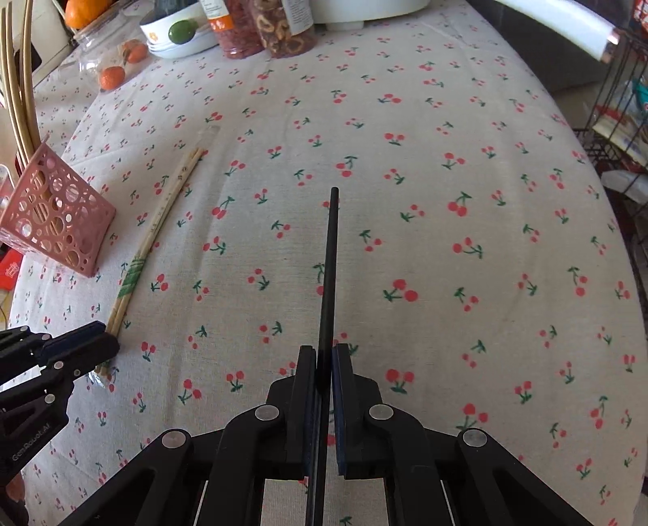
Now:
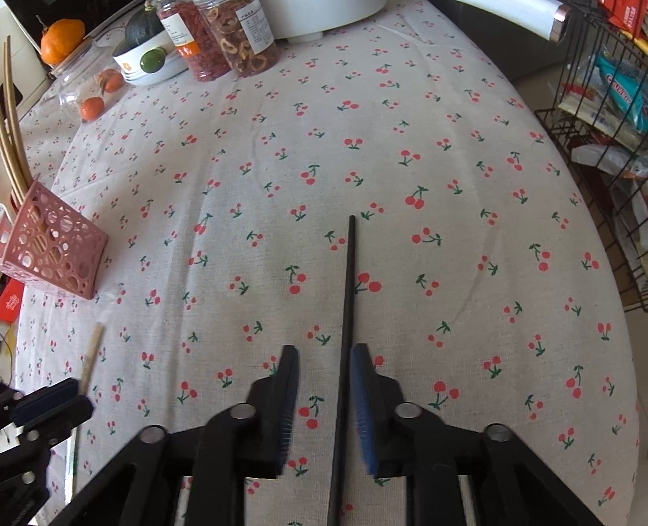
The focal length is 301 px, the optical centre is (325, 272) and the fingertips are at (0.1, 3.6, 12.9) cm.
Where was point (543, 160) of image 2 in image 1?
[584, 181]
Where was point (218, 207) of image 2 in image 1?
[241, 191]
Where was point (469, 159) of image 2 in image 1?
[513, 170]
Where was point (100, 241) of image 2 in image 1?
[106, 216]
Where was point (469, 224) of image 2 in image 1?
[511, 239]
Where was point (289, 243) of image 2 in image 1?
[319, 238]
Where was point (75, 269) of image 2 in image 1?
[77, 243]
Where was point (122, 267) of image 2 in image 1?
[128, 245]
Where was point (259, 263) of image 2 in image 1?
[283, 256]
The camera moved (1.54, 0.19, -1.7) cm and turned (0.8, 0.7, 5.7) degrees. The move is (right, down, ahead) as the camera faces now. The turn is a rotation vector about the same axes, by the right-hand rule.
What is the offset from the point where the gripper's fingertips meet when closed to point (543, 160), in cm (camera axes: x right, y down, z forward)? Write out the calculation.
Same point in image 1: (584, 181)
Lens distortion: too large to triangulate
Estimated depth ≈ 17.1 cm
Right of the camera ≈ 16.5 cm
Down from the camera ≈ -8.5 cm
Offset = (right, down, depth) − fingertips = (16.5, -8.5, 17.1) − (0.1, 3.6, 12.9) = (16.4, -12.1, 4.2) cm
Would closing now pinch that exact spot? no
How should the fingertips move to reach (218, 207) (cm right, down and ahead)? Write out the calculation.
Same point in image 1: (241, 191)
Lens distortion: too large to triangulate
Estimated depth ≈ 20.9 cm
Right of the camera ≈ -7.9 cm
Down from the camera ≈ -4.8 cm
Offset = (right, down, depth) − fingertips = (-7.9, -4.8, 20.9) − (0.1, 3.6, 12.9) = (-8.0, -8.4, 8.0) cm
Would closing now pinch that exact spot? no
